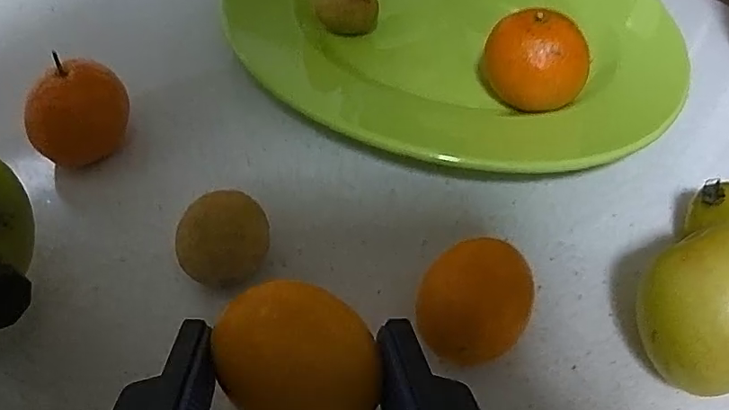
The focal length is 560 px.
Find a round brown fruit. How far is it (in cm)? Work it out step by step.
Pixel: (222, 237)
Opposite edges: (200, 284), (246, 193)
Apparent span = sqrt((246 - 200)^2 + (284 - 193)^2) = 102 px
Actual span ≈ 2.9 cm
Depth = focal length * actual span / apparent span = 560 * 2.9 / 102 = 15.9 cm
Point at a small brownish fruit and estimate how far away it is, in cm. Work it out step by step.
Pixel: (346, 4)
Opposite edges: (313, 4), (377, 4)
Apparent span = 377 - 313 = 64 px
Actual span ≈ 2.8 cm
Depth = focal length * actual span / apparent span = 560 * 2.8 / 64 = 24.5 cm
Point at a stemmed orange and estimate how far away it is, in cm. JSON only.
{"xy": [76, 111], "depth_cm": 18.1}
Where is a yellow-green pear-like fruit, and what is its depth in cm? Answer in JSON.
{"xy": [714, 309], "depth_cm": 10.7}
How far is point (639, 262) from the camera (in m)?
0.161
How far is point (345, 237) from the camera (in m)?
0.175
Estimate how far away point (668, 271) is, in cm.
12.2
